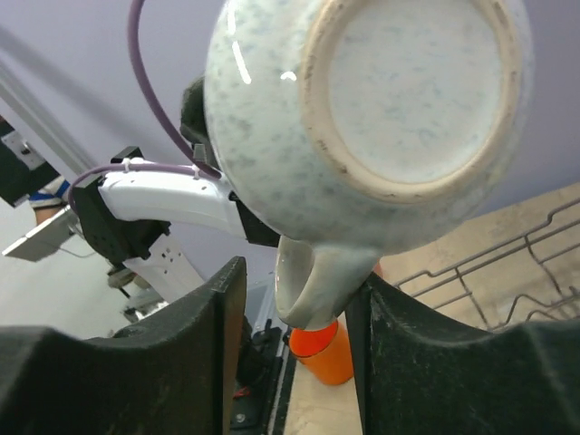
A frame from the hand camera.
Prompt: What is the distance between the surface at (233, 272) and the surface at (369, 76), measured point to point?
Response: 2.9 inches.

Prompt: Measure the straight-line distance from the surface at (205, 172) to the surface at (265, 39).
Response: 11.1 inches.

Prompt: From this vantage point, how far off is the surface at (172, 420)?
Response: 2.7 inches.

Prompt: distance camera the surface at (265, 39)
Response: 3.1 inches.

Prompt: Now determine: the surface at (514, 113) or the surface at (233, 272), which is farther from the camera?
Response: The surface at (233, 272).

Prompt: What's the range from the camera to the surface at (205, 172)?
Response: 13.8 inches.

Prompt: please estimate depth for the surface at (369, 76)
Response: 3.4 inches.

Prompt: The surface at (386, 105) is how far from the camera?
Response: 3.4 inches.

